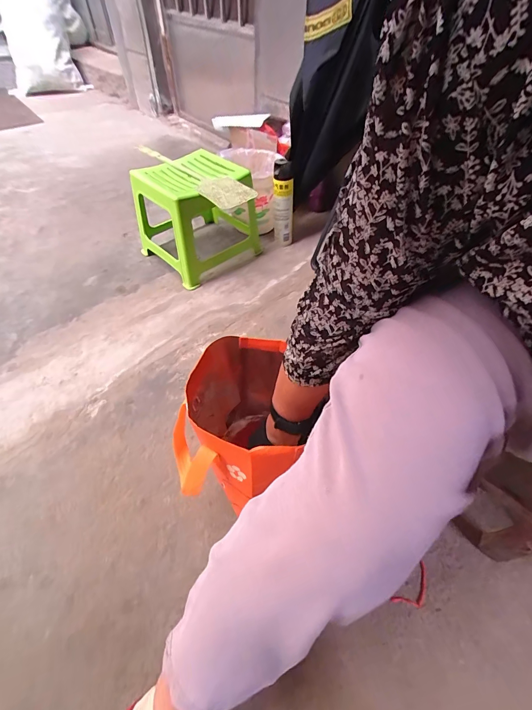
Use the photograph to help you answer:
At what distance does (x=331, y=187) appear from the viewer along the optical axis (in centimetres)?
125.3

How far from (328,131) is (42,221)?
1.08m

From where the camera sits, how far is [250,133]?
112.2 centimetres

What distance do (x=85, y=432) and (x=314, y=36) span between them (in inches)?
43.07

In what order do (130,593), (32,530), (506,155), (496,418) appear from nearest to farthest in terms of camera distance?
(506,155) → (496,418) → (130,593) → (32,530)

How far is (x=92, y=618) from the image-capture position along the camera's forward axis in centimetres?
51.4

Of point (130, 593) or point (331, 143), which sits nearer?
point (130, 593)

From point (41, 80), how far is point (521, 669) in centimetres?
303.7

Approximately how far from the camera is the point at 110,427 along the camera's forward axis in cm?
71.4

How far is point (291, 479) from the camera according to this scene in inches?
9.37

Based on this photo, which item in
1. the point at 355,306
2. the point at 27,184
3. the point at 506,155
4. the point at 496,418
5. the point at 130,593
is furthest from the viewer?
the point at 27,184

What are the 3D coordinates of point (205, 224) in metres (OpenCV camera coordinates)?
(-0.234, -0.499, 1.242)

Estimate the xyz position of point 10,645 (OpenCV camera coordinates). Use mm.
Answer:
(-386, 438, 489)

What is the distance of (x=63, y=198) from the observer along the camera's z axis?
130.9cm

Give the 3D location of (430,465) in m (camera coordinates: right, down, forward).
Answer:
(0.104, 0.070, 0.204)

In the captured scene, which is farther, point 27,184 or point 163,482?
point 27,184

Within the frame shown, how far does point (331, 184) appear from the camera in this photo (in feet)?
4.07

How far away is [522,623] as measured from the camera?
0.53 m

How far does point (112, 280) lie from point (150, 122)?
1.29m

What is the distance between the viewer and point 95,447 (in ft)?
2.24

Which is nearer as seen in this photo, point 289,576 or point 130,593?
point 289,576

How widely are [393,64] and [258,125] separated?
1148mm

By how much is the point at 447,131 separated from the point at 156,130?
6.368 feet
